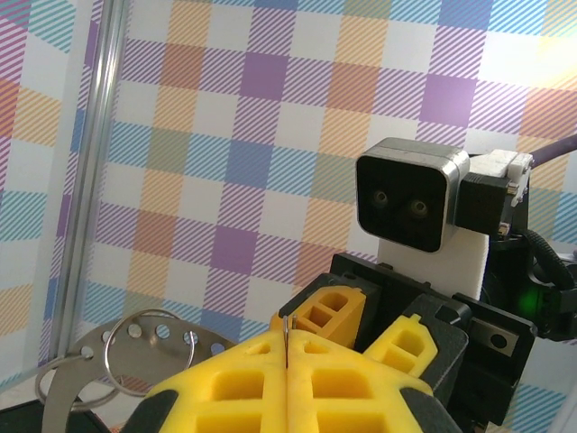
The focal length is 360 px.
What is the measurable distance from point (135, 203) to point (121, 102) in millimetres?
218

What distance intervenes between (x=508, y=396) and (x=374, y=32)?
2.233 feet

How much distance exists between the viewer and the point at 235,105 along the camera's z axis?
71.4 cm

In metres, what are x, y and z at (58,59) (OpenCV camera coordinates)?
(-0.414, -0.290, 0.644)

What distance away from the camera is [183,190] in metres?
0.736

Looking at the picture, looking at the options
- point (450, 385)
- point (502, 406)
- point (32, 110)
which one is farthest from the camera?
point (32, 110)

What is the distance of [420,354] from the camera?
4.87 inches

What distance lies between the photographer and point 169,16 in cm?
73.1

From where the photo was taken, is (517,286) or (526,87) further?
(526,87)

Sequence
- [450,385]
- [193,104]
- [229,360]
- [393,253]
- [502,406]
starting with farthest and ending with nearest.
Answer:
[193,104] → [393,253] → [502,406] → [450,385] → [229,360]

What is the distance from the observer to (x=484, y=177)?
0.450 ft

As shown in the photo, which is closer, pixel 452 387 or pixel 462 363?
pixel 452 387

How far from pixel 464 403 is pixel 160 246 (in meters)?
0.682

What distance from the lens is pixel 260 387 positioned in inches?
2.80

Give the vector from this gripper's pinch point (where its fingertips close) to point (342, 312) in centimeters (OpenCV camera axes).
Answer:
(2.4, 0.4, 5.4)

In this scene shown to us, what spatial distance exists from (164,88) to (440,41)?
55.0 cm

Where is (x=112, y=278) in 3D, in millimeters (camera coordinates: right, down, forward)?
(-371, 131, 763)

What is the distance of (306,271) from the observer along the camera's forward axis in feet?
2.292

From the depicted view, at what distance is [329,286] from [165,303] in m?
0.660

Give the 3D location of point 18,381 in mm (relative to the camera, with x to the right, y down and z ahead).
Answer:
(-506, 312, 670)

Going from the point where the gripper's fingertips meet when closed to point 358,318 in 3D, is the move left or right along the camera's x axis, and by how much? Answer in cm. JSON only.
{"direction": "right", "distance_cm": 3.2}

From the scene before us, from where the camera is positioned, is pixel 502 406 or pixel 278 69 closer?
pixel 502 406

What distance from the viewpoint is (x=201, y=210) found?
28.79 inches

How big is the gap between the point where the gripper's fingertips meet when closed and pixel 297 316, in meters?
0.052

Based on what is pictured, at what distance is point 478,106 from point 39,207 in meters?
0.841

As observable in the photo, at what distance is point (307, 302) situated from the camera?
152mm

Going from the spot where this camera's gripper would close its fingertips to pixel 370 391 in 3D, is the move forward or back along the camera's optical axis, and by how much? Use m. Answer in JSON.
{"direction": "back", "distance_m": 0.028}
